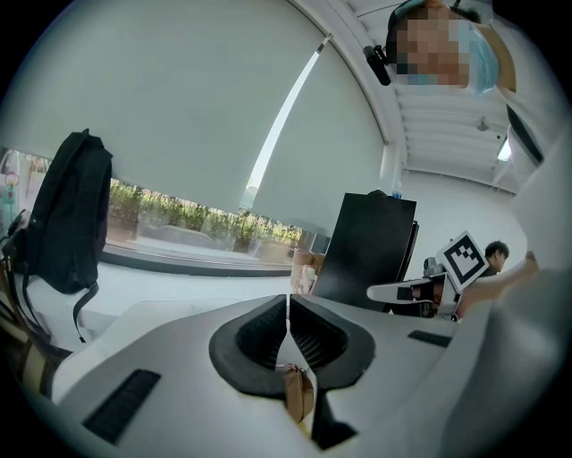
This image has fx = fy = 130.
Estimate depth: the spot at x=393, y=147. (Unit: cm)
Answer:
178.0 cm from the camera.
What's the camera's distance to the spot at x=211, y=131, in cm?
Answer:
It's roughly 43.7 cm from the lens.
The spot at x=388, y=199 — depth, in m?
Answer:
Estimated at 0.524 m.
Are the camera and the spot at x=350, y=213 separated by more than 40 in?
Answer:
nope
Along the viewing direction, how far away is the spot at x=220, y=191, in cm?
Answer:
The camera is 54.8 cm from the spot at x=220, y=191.
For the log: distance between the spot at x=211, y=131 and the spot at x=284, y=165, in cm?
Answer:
I'd say 38.9 cm.
